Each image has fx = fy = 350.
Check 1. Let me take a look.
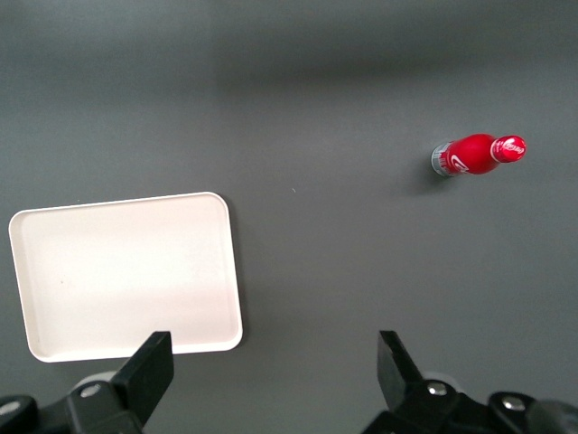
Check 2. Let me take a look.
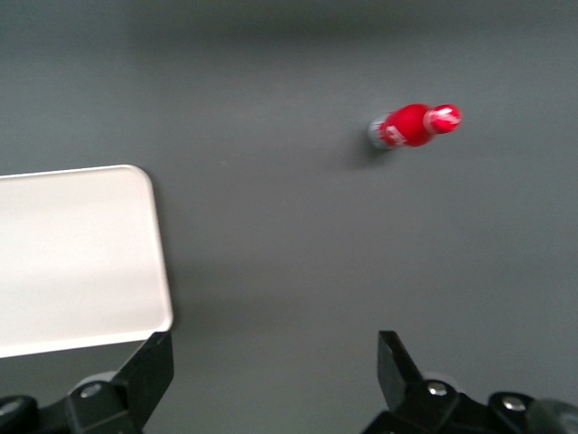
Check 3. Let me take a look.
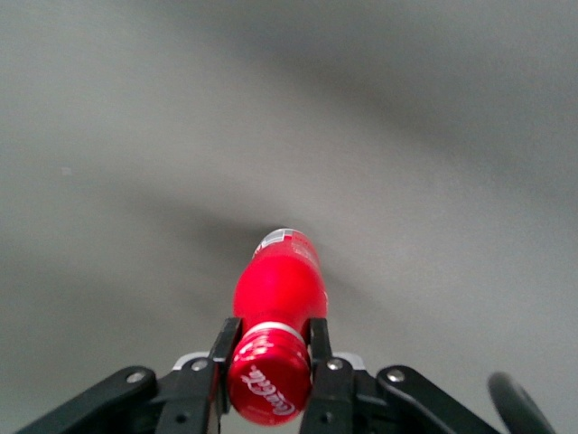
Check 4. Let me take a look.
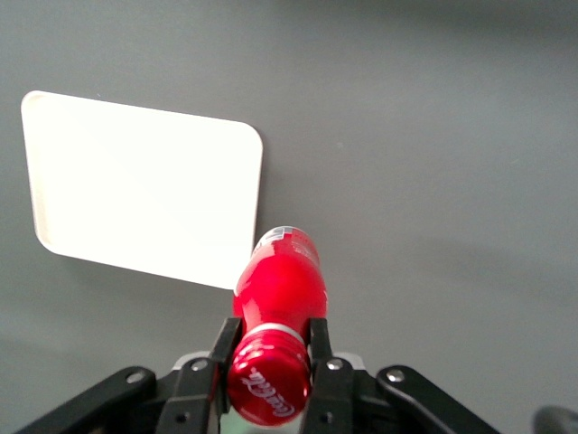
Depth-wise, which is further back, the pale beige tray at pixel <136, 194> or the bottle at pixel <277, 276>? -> The pale beige tray
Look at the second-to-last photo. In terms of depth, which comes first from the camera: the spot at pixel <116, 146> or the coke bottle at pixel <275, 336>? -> The coke bottle at pixel <275, 336>
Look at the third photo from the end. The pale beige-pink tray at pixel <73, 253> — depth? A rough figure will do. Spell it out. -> Twenty inches
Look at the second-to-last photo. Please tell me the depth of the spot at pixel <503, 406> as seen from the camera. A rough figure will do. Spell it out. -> Twelve inches
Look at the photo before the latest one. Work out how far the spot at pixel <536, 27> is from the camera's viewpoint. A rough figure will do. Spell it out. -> Eleven inches
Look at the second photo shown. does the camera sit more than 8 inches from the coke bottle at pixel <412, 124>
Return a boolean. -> True
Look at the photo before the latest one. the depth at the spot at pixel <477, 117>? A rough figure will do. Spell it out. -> Eleven inches
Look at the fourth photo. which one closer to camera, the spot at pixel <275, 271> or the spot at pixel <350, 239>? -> The spot at pixel <275, 271>
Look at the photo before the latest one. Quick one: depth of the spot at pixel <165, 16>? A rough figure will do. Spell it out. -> Eleven inches
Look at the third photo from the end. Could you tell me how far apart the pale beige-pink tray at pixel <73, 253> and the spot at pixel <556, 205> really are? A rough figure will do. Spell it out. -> Thirty inches
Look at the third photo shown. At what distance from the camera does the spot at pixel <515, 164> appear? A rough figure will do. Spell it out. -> Eleven inches
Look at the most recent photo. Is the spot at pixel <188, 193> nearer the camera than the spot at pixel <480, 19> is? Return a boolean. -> False
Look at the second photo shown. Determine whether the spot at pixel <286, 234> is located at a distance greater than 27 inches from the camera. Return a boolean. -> False
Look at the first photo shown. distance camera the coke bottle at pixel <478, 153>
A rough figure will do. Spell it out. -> Sixteen inches
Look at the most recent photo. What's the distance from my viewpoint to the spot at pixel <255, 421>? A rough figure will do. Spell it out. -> Four inches
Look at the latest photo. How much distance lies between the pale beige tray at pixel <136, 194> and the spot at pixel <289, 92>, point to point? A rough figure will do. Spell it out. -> Eleven inches
